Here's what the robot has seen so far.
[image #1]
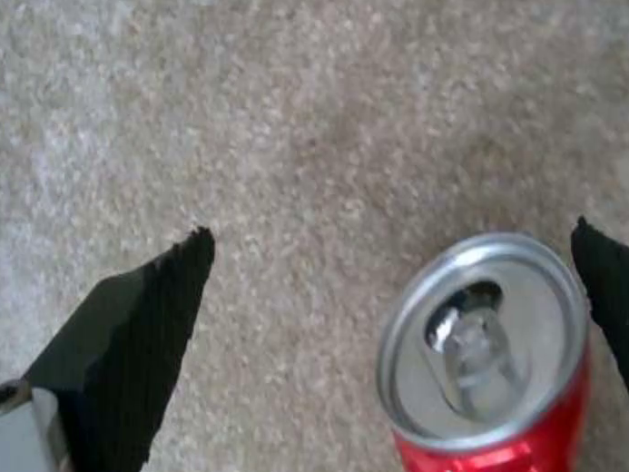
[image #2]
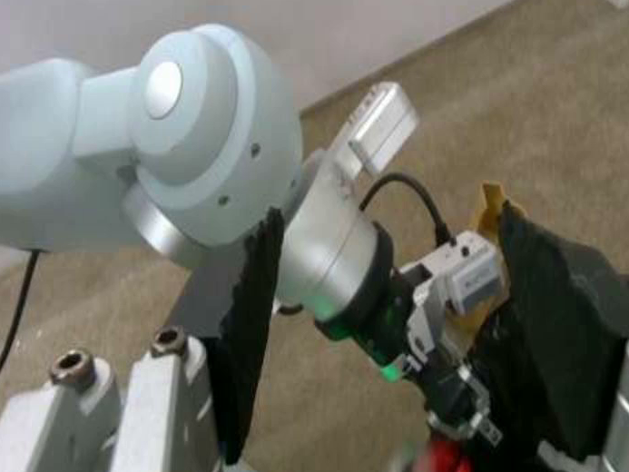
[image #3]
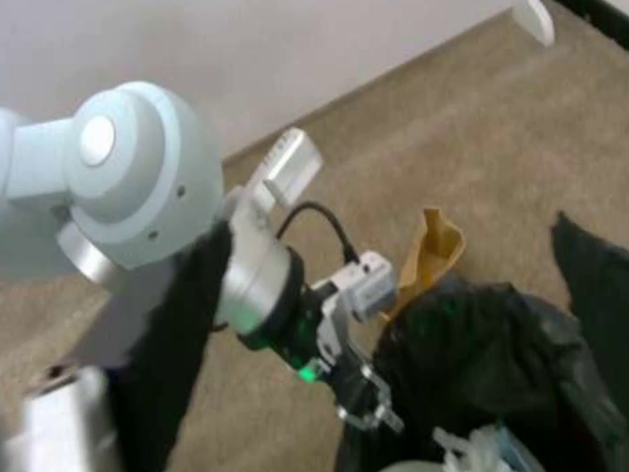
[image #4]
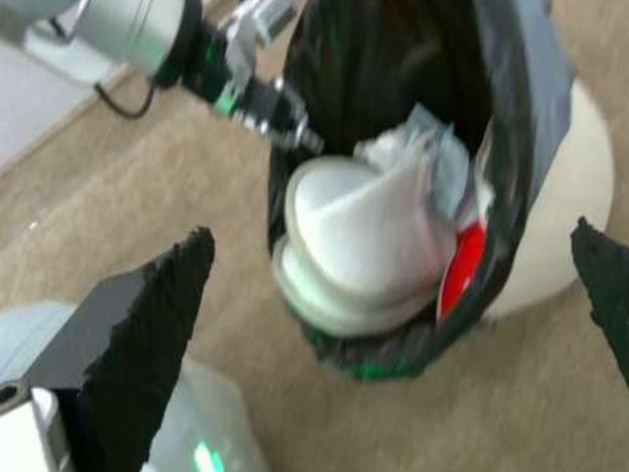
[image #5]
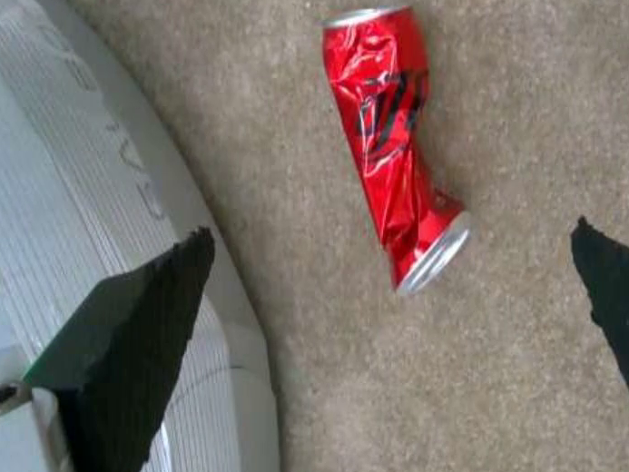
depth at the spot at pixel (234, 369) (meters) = 0.289
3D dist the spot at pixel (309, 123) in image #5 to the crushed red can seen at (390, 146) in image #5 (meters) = 0.087
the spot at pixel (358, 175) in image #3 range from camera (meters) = 0.882
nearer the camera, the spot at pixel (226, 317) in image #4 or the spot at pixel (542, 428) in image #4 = spot at pixel (542, 428) in image #4
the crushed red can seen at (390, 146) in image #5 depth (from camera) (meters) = 0.247
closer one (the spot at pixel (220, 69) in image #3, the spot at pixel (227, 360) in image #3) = spot at pixel (227, 360) in image #3
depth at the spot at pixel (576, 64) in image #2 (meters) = 0.804
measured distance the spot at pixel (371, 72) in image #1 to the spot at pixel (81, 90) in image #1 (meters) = 0.111
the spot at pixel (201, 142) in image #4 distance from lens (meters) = 0.799
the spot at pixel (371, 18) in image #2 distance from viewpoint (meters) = 0.887
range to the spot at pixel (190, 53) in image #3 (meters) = 0.855
